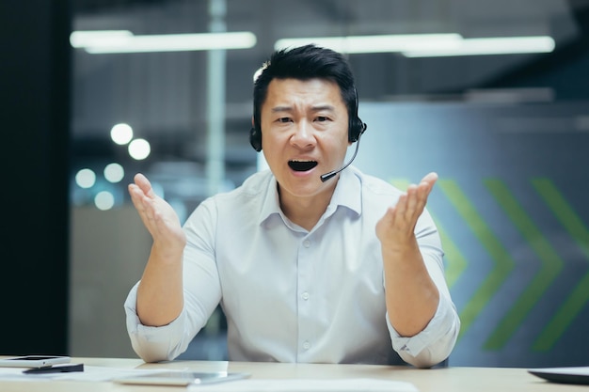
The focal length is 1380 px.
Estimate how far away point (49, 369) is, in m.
2.002
